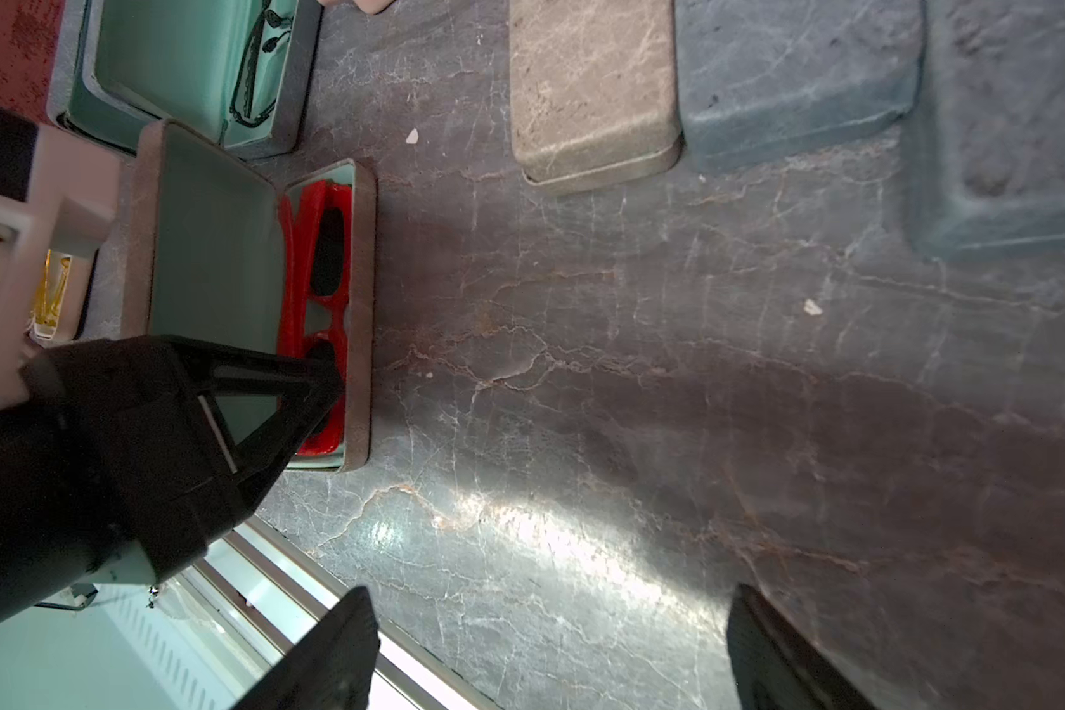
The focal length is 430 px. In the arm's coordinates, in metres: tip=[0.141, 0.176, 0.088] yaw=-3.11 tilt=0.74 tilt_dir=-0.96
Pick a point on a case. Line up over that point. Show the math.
Case: at (591, 53)
Going straight down, the gripper lands at: (644, 539)
Gap right in the picture ≈ -0.006 m
Gap up in the picture ≈ 0.169 m
Picture right, in the arm's axes = (cos(yaw), sin(yaw)) = (cos(-3.11), sin(-3.11)) = (-1.000, -0.032)
Picture up, in the arm's axes = (-sin(yaw), cos(yaw)) = (0.032, -1.000)
Move = gap right × picture right + gap up × picture up = -0.006 × (-1.000, -0.032) + 0.169 × (0.032, -1.000) = (0.011, -0.169) m
Target = tip + move = (0.141, 0.176) + (0.011, -0.169) = (0.152, 0.007) m
Length of the move = √(0.011² + (-0.169)²) = 0.169 m
Lined up before moving (within 0.02 m)? 0.169 ≥ 0.02, so no
